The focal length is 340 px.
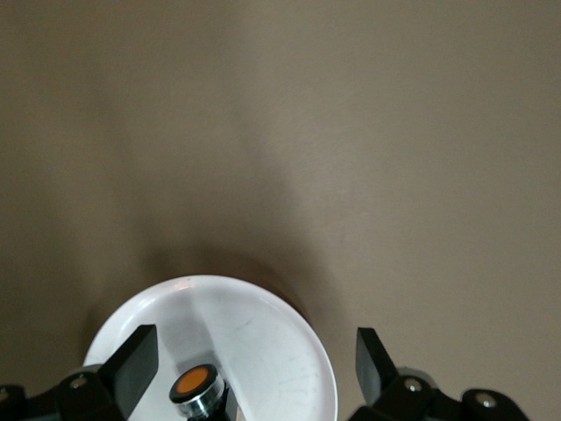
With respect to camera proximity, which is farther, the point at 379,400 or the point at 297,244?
the point at 297,244

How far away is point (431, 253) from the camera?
0.252 metres

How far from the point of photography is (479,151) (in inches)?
9.83

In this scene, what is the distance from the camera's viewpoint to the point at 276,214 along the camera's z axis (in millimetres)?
252

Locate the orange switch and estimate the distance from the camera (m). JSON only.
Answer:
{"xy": [195, 386], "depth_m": 0.223}

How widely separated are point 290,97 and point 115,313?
0.198 metres

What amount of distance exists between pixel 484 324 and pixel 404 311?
6.1 centimetres

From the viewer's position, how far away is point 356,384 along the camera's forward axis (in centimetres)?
25.6

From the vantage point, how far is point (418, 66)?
0.813ft

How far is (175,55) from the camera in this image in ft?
0.818

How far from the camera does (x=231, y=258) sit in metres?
0.253

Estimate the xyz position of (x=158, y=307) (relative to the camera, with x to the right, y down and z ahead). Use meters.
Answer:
(-0.091, 0.070, 0.247)

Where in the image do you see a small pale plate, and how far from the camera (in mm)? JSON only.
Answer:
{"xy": [273, 343], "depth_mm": 252}

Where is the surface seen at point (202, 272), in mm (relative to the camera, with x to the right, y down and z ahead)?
(-60, 45, 254)

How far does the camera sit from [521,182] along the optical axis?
0.250 m

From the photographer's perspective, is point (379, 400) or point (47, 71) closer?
point (379, 400)

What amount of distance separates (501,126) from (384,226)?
114mm

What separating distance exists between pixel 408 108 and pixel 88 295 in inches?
10.93

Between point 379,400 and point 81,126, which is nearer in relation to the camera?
point 379,400
